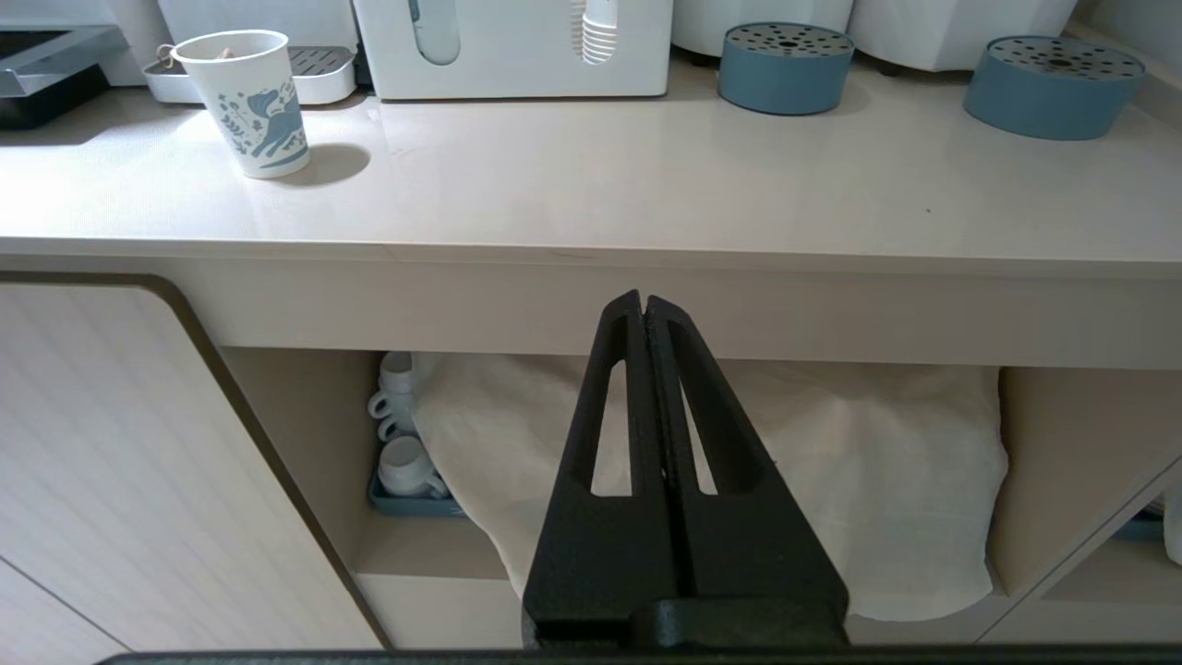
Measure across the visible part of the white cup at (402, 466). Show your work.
Physical span ≈ 7.7 cm
Endpoints: (389, 442), (419, 495)
Span in pixels = √((419 − 389)² + (495 − 442)²) = 61 px
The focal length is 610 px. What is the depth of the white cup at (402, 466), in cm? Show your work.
Depth = focal length × physical span ÷ span in pixels = 610 × 7.7 ÷ 61 = 77.0 cm
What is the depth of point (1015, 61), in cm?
51.0
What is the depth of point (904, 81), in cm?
61.0
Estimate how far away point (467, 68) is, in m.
0.548
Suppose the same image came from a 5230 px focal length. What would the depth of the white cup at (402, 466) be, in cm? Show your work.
Depth = focal length × physical span ÷ span in pixels = 5230 × 7.7 ÷ 61 = 660.2 cm
